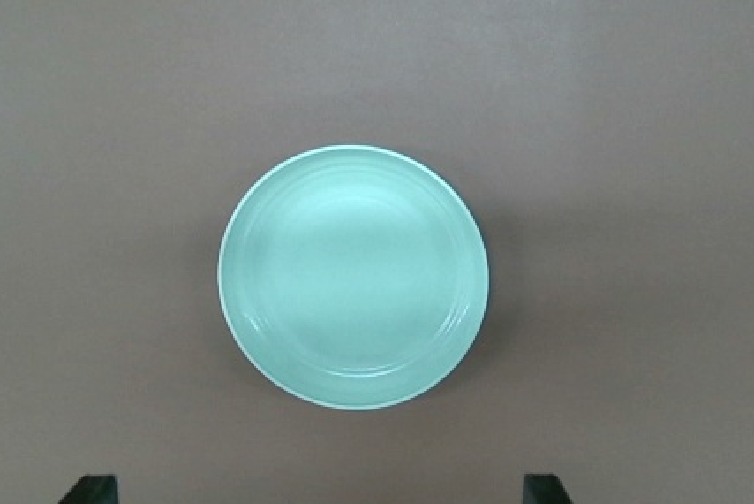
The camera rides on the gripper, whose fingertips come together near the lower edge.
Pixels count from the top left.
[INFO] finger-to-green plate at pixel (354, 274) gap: 355 mm
